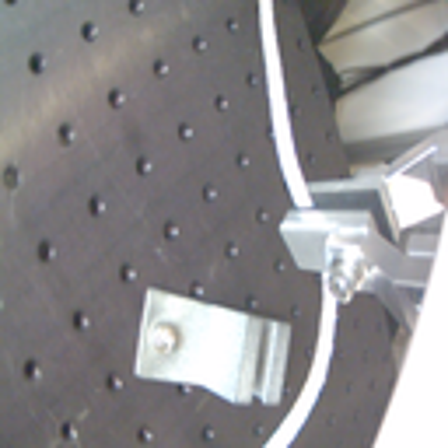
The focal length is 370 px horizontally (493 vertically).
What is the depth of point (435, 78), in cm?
76.1
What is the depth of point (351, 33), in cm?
91.4
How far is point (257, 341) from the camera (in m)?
0.15
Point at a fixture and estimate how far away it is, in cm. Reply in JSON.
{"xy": [215, 348], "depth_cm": 16.4}
